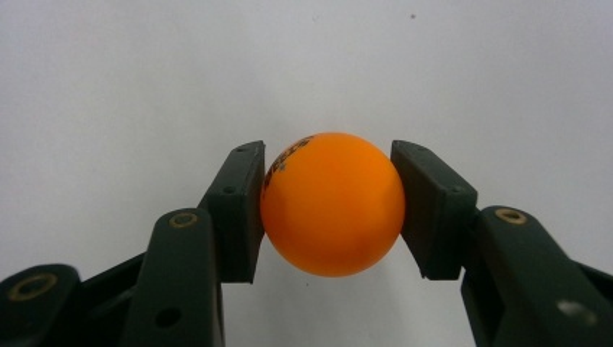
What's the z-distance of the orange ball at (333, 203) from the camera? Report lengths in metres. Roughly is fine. It's 0.09 metres away.
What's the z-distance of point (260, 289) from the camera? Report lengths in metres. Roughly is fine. It's 0.16 metres away.
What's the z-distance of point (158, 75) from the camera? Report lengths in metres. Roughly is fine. It's 0.17 metres away.
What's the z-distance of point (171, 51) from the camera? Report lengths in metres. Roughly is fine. It's 0.17 metres away.
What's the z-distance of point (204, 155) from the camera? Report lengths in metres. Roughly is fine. It's 0.17 metres away.
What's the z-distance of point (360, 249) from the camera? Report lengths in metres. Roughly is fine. It's 0.09 metres away.
